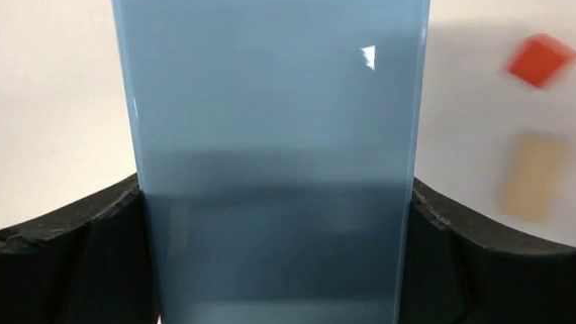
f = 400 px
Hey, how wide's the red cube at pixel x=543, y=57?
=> 3.5 cm.
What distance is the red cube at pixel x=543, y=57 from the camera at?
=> 30.0 cm.
